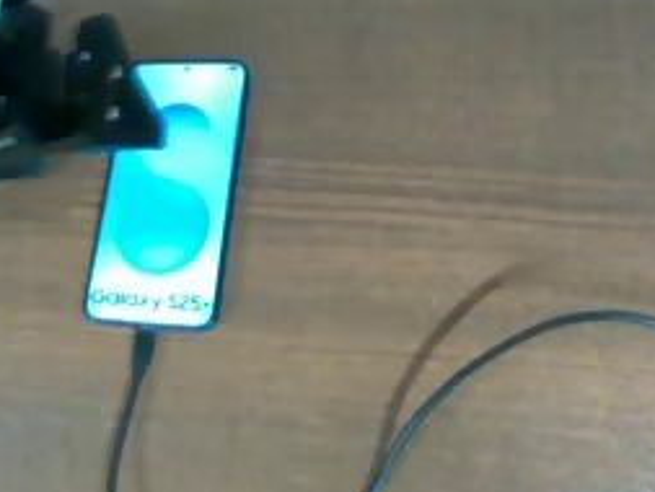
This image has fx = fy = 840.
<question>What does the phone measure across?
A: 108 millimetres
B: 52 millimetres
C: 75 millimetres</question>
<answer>C</answer>
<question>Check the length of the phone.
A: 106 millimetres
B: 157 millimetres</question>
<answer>B</answer>
